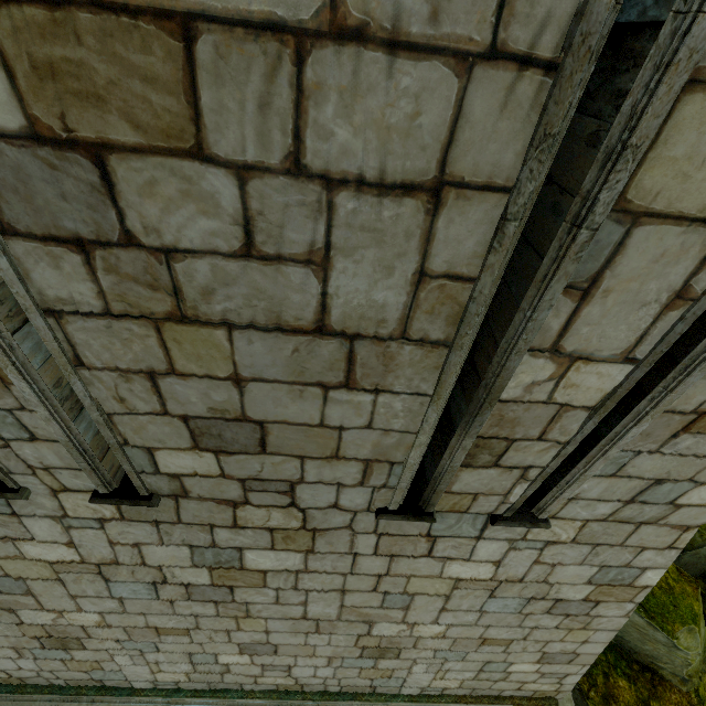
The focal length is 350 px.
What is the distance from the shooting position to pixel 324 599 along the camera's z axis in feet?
12.2

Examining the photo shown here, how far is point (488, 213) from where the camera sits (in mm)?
1270

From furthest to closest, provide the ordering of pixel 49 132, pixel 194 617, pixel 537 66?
pixel 194 617
pixel 49 132
pixel 537 66

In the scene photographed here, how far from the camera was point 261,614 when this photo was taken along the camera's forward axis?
3.91 m

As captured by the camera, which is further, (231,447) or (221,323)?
(231,447)

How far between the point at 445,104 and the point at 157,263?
1190 millimetres

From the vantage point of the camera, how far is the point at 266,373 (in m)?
1.84

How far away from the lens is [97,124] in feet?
3.62

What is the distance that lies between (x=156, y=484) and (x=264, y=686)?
462 centimetres

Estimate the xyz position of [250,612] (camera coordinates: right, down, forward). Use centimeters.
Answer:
(-112, 286, 389)

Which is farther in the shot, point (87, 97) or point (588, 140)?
point (588, 140)

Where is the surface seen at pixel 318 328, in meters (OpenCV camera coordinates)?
(-0.16, -0.12, 1.65)

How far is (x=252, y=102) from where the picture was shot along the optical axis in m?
1.06

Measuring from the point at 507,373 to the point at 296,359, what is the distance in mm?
1078

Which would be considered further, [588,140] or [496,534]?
[496,534]

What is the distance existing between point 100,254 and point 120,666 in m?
5.98

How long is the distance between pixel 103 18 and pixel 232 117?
37 cm

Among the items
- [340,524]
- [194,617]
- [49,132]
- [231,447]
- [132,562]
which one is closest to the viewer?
[49,132]

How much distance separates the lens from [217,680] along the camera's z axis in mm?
4988

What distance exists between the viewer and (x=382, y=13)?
0.93m

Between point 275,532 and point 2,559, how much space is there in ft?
8.51

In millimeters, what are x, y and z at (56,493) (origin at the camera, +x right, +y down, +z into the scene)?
(-2322, 1103, 2768)

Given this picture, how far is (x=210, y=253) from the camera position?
1393 millimetres
